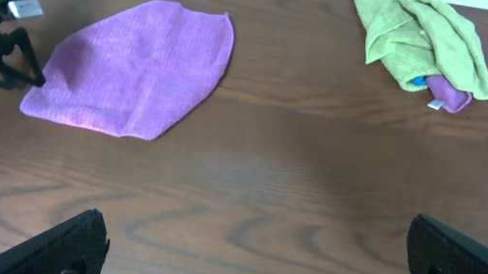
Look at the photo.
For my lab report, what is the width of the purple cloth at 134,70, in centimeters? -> Somewhere near 28.0 centimeters.
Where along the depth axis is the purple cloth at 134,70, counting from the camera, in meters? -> Somewhere near 0.528 meters.
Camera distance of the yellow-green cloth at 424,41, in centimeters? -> Around 52.7 centimeters.
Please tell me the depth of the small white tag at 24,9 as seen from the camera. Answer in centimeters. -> Approximately 43.2 centimeters.
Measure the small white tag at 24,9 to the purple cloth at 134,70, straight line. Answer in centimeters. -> Estimated: 16.7 centimeters.
